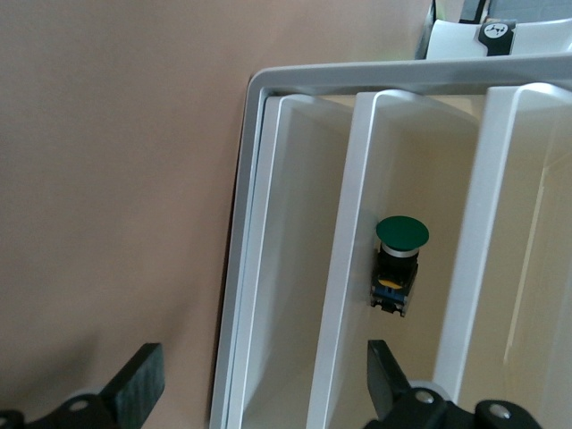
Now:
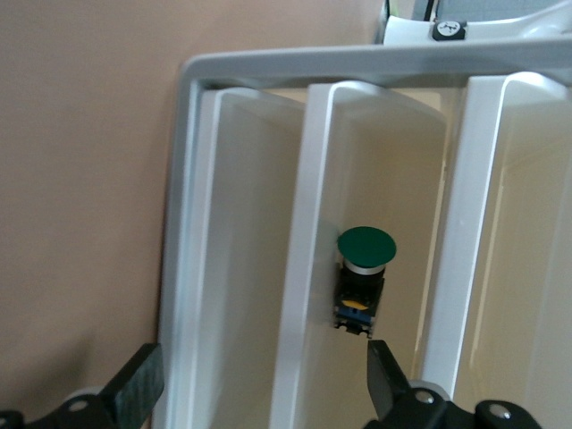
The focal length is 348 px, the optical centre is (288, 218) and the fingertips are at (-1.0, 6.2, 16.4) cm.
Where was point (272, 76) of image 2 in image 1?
[325, 85]
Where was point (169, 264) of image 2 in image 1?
[234, 247]
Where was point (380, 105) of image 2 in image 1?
[417, 109]
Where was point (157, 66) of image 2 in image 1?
[233, 78]
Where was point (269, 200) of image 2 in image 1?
[316, 194]
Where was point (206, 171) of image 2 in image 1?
[268, 166]
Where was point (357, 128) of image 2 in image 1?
[397, 129]
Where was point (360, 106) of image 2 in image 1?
[400, 111]
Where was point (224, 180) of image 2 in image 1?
[282, 175]
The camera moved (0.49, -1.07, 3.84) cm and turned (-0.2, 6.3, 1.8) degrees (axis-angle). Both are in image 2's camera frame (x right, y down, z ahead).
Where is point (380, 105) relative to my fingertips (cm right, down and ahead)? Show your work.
Match in image 1: (417, 109)
Lens distortion: small
With the camera's turn undone = (417, 109) rotated by (0.2, -6.3, -1.8) degrees = (372, 108)
Parallax in x = 372 − 380 = -8 px, too small to triangulate
Depth ≈ 17.2 cm
Right of the camera = (x − centre x) × depth ÷ focal length = (380 − 288) × 17.2 ÷ 348 = 4.5 cm
Down from the camera = (y − centre y) × depth ÷ focal length = (105 − 218) × 17.2 ÷ 348 = -5.6 cm
From the fingertips = (right, down, depth) − fingertips = (4.5, -5.6, 17.2) − (-1.0, 6.2, 16.4) = (5.5, -11.8, 0.8) cm
If I closed now, would that point be between the fingertips? no
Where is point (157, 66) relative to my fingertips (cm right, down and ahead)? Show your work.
Match in image 1: (233, 78)
Lens distortion: small
With the camera's turn undone = (233, 78) rotated by (0.2, -6.3, -1.8) degrees = (188, 76)
Parallax in x = 188 − 157 = 31 px
Pixels from centre = 188 − 288 = -100 px
Depth = (focal length × move right − pixels from centre × move ahead) ÷ parallax = (348 × 0.49 − (-100) × 3.84) ÷ 31 = (170.52 − (-384)) ÷ 31 = 554.52 ÷ 31 = 17.9 cm
Right of the camera = (x − centre x) × depth ÷ focal length = (157 − 288) × 17.9 ÷ 348 = -6.7 cm
Down from the camera = (y − centre y) × depth ÷ focal length = (66 − 218) × 17.9 ÷ 348 = -7.8 cm
From the fingertips = (right, down, depth) − fingertips = (-6.7, -7.8, 17.9) − (-1.0, 6.2, 16.4) = (-5.7, -14.0, 1.5) cm
If I closed now, would that point be between the fingertips? no
